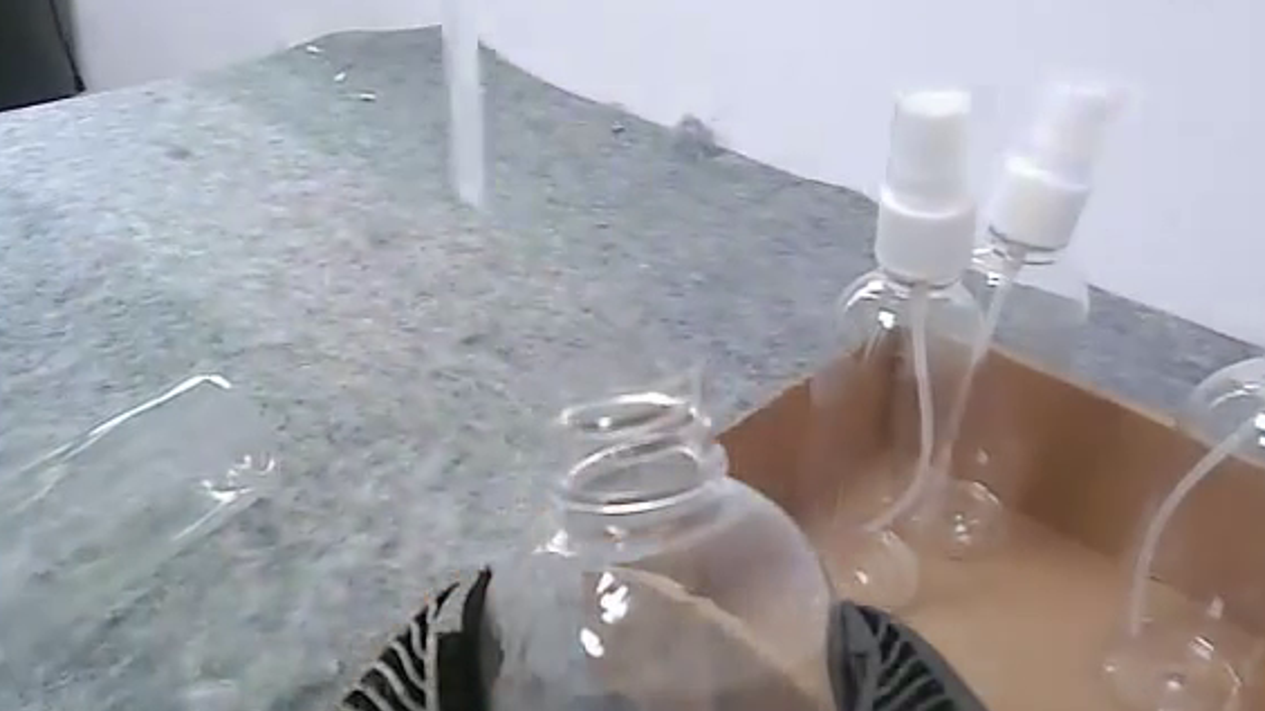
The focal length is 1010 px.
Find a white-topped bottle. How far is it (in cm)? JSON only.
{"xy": [907, 324], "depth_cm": 25.1}
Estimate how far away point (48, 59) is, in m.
1.19
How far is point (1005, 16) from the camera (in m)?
0.47
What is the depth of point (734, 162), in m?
0.57
